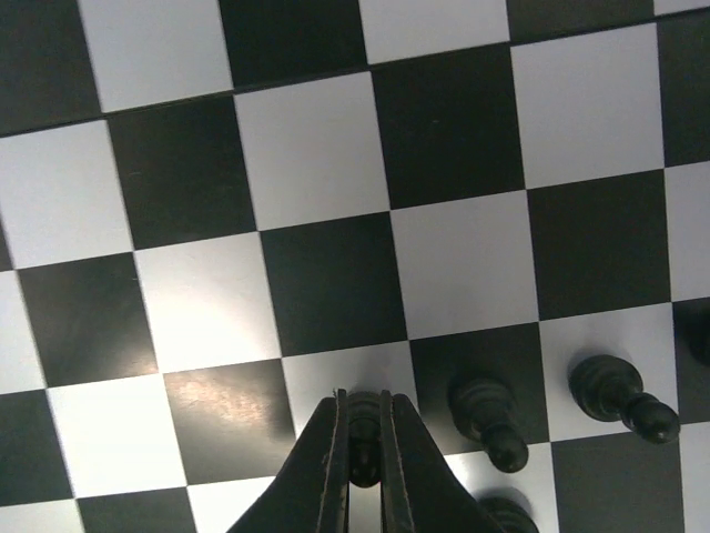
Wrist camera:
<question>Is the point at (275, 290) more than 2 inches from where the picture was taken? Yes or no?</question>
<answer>yes</answer>
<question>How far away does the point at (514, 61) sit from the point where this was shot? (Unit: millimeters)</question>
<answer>It's roughly 95 millimeters from the lens.</answer>
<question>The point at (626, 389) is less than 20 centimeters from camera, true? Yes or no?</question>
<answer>yes</answer>
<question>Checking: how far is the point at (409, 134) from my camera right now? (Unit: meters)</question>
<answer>About 0.098 meters from the camera.</answer>
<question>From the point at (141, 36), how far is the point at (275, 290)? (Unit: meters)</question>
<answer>About 0.066 meters, straight-line.</answer>
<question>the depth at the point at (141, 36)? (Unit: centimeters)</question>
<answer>It's roughly 9.8 centimeters from the lens.</answer>
